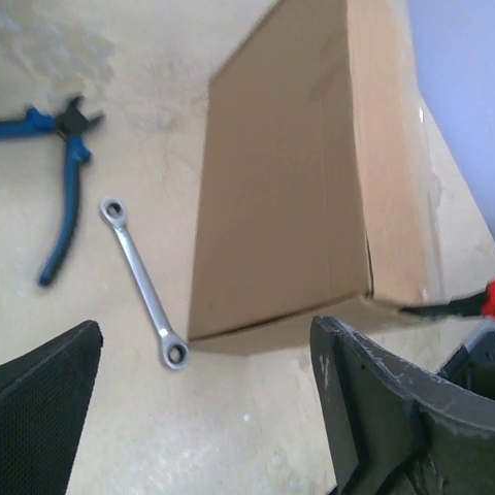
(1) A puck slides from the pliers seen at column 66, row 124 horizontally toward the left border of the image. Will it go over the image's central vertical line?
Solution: No.
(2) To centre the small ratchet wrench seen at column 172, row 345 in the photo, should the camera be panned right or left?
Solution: Left.
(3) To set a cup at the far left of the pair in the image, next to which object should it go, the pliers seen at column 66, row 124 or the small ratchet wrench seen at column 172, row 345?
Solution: The pliers.
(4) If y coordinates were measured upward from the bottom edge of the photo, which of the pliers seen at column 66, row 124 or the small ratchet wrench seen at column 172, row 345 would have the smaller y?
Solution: The small ratchet wrench.
